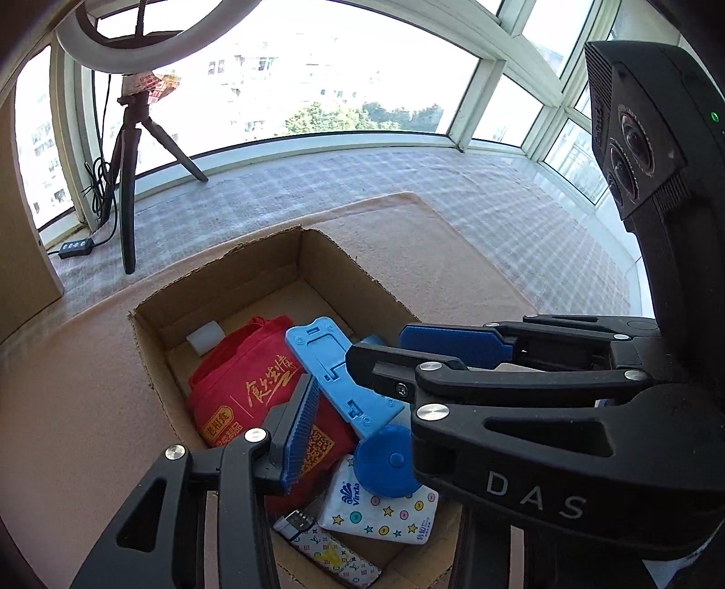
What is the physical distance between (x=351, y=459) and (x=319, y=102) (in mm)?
553

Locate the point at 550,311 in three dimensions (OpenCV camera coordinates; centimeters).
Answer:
(28.8, 0.4, 36.2)

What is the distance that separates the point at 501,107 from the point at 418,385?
1.095 m

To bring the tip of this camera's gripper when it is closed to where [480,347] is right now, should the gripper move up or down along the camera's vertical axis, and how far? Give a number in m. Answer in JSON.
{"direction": "up", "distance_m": 0.019}

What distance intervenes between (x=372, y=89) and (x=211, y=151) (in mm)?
346

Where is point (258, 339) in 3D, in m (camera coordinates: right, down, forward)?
(-0.069, 0.020, 0.173)

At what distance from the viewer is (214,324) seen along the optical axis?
8.09 inches

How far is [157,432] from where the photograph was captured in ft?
0.517

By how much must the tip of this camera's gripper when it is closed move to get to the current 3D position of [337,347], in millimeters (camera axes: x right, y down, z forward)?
(-17, -10, 50)

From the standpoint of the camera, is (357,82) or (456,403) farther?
(357,82)

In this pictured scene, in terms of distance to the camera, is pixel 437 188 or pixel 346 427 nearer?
pixel 346 427

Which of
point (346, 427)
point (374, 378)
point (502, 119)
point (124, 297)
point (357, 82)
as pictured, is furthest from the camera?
point (502, 119)

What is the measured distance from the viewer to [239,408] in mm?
147

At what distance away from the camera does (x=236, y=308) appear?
0.752ft

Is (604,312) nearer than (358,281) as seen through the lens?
No

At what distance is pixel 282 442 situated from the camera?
74mm

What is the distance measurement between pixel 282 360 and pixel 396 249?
221mm

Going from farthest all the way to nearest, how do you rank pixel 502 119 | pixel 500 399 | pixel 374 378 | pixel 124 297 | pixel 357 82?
pixel 502 119 → pixel 357 82 → pixel 124 297 → pixel 374 378 → pixel 500 399

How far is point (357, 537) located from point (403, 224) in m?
0.365

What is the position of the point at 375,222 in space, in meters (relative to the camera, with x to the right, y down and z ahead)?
(0.016, -0.116, 0.363)

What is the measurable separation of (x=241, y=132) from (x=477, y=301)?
45.5cm

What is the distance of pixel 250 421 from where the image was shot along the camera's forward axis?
0.143m

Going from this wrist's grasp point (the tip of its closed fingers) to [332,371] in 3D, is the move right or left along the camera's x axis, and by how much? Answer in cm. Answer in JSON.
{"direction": "left", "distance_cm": 2.0}

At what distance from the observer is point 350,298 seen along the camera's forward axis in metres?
0.236

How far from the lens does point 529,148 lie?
103.0 cm

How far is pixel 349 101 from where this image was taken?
17.64 inches

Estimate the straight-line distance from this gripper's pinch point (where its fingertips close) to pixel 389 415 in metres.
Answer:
0.048
